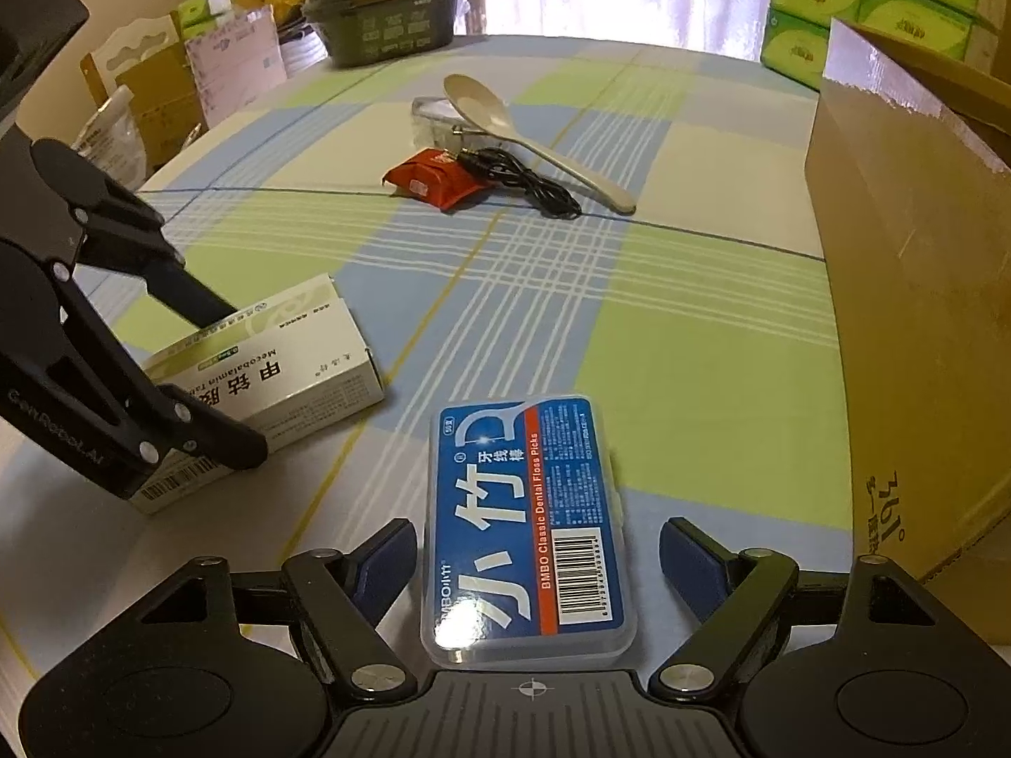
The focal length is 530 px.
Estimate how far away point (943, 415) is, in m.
0.110
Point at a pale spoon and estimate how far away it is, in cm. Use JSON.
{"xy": [480, 106], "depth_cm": 30.7}
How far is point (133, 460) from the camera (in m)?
0.114
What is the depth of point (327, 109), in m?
0.456
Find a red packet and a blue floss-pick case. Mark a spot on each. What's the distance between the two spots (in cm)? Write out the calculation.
Red packet: at (432, 178), depth ~ 30.4 cm
Blue floss-pick case: at (527, 526), depth ~ 12.7 cm
Gap across the image ~ 17.8 cm
Depth gap = 30.4 - 12.7 = 17.7 cm
Straight-line distance = sqrt(gap across the image**2 + depth gap**2) = sqrt(17.8**2 + 17.7**2) = 25.1 cm
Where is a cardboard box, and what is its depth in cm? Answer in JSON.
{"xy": [956, 308], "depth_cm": 10.8}
